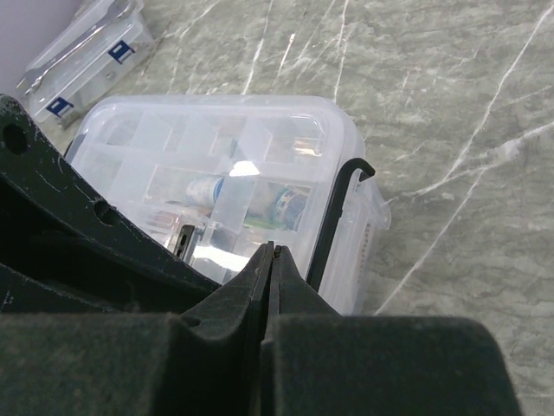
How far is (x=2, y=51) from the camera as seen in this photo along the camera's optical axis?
0.642m

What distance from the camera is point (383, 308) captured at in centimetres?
26.9

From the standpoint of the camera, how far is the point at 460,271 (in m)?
0.255

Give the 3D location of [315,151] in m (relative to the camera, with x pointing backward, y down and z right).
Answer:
(-0.198, -0.030, 0.020)

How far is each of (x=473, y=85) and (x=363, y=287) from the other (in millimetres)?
185

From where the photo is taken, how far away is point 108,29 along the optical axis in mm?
505

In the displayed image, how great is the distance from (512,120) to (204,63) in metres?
0.347

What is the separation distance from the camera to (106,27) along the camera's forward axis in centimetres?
50.7

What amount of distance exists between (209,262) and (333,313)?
0.120m

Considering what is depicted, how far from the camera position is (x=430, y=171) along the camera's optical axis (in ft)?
0.949

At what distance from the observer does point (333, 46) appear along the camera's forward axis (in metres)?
0.380

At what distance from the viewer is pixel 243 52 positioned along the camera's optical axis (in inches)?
17.34

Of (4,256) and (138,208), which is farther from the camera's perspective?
(138,208)

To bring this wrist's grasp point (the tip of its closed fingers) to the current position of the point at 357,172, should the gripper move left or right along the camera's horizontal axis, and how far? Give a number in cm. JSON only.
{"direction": "right", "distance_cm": 4.2}

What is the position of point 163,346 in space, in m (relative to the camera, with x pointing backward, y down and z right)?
(-0.033, 0.012, -0.010)

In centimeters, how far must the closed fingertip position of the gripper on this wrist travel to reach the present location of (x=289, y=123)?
8.6

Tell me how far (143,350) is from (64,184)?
0.306ft

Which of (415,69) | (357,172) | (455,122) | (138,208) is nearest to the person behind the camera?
(357,172)

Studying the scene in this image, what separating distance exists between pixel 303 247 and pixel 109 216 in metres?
0.084

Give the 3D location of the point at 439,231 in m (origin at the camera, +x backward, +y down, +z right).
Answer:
(-0.270, 0.017, 0.119)

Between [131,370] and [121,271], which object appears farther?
[121,271]

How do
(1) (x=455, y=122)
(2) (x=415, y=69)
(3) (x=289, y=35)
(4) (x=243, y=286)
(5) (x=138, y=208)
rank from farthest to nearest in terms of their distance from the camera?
(3) (x=289, y=35) → (2) (x=415, y=69) → (1) (x=455, y=122) → (5) (x=138, y=208) → (4) (x=243, y=286)

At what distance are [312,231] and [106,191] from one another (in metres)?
0.150

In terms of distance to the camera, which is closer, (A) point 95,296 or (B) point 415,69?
(A) point 95,296

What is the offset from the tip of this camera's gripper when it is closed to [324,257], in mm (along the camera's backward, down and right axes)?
(-19, 4, 22)

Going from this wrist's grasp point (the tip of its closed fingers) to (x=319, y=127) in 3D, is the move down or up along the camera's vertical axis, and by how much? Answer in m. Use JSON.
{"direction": "up", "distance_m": 0.060}

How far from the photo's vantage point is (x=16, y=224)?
100 mm
